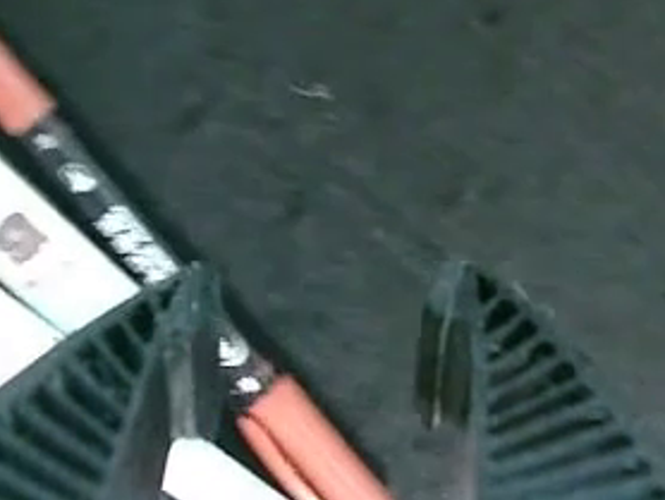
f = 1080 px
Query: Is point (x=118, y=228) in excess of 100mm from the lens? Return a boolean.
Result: True
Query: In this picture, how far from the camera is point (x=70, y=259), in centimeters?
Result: ~23cm.
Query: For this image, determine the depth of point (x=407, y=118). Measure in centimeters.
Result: ~25cm.
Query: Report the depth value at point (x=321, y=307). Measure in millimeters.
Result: ~251mm.
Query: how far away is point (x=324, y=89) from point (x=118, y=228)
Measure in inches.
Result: ~2in.
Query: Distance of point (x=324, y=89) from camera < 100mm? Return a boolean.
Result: False
